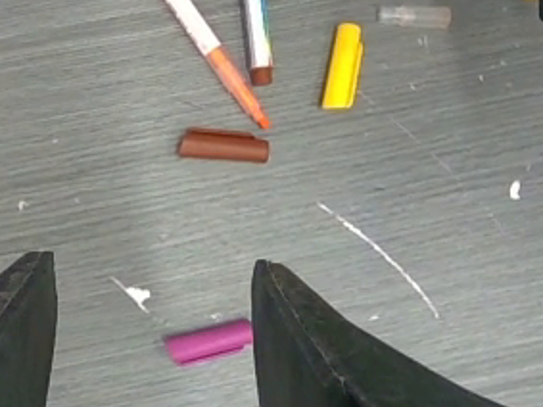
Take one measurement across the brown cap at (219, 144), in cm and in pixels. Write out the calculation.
Actual size ≈ 4.1 cm
Edge pixels: (181, 142), (269, 148)
Size in pixels = √((269 - 181)² + (148 - 142)²) = 88 px
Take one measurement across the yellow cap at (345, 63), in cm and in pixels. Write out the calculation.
Actual size ≈ 4.1 cm
Edge pixels: (337, 109), (353, 24)
Size in pixels = √((353 - 337)² + (109 - 24)²) = 86 px
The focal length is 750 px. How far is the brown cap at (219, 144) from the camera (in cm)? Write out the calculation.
Depth = focal length · actual size / size in pixels = 750 · 4.1 / 88 = 34.9 cm
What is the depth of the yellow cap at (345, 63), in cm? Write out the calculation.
Depth = focal length · actual size / size in pixels = 750 · 4.1 / 86 = 35.8 cm
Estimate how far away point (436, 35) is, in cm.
36.6
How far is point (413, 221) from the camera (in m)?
0.362
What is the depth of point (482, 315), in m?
0.360
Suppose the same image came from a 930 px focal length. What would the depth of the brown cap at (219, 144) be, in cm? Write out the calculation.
Depth = focal length · actual size / size in pixels = 930 · 4.1 / 88 = 43.3 cm
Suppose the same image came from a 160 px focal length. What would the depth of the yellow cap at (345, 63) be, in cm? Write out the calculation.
Depth = focal length · actual size / size in pixels = 160 · 4.1 / 86 = 7.6 cm
